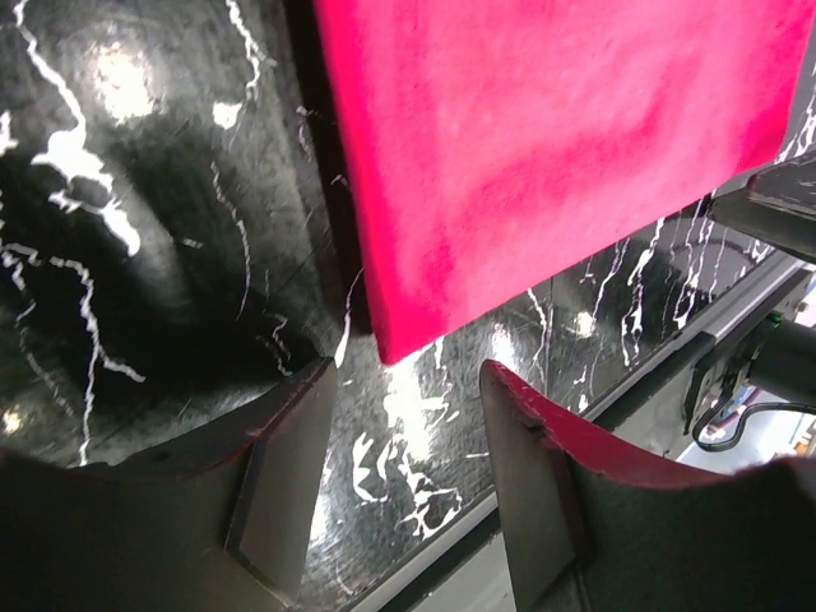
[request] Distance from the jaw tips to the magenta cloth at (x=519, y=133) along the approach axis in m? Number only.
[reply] 0.047
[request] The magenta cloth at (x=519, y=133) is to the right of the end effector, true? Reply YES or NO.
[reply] YES
